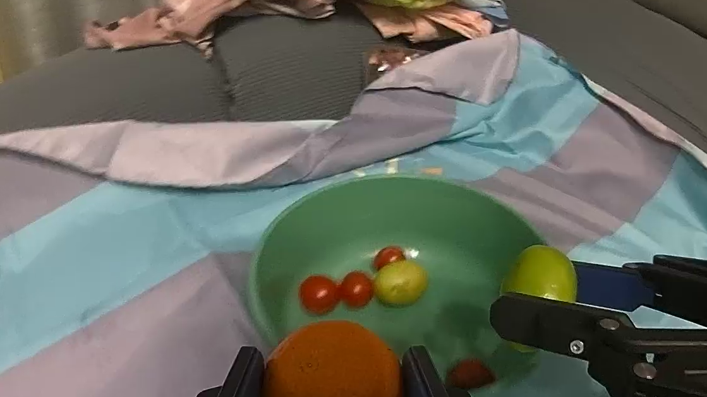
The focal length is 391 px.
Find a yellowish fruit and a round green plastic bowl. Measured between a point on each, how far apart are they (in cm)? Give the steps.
Yellowish fruit: pixel (402, 282), depth ~ 29.4 cm
Round green plastic bowl: pixel (276, 240), depth ~ 27.2 cm
Gap in the image plane ~ 9.8 cm
Depth gap = 29.4 - 27.2 = 2.2 cm
Distance = sqrt(gap in the image plane**2 + depth gap**2) = sqrt(9.8**2 + 2.2**2) = 10.0 cm
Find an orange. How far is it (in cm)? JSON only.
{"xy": [333, 388], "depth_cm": 10.3}
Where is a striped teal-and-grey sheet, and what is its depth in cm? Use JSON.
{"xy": [87, 265], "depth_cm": 35.6}
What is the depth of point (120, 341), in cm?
26.5
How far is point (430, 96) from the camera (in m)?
0.544
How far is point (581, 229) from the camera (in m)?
0.394
